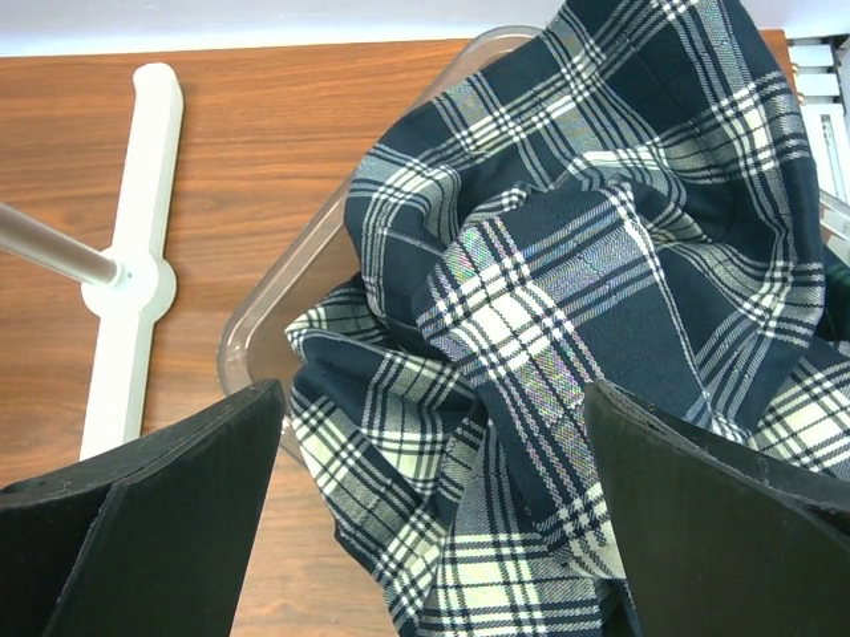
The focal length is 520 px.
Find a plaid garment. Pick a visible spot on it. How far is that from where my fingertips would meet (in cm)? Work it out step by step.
Where the fingertips would meet: pixel (430, 389), depth ≈ 14.9 cm
Plaid garment: pixel (558, 266), depth ≈ 19.4 cm
Ahead = object depth - fingertip depth = 19.4 - 14.9 = 4.5 cm
Right of the fingertips ≈ 4.7 cm
Down from the fingertips ≈ -4.0 cm
Straight-line distance = sqrt(ahead^2 + right^2 + down^2) = sqrt(4.5^2 + 4.7^2 + (-4.0)^2) = 7.6 cm
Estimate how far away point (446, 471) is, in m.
0.24
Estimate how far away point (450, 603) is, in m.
0.20
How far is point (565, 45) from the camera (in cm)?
31.2
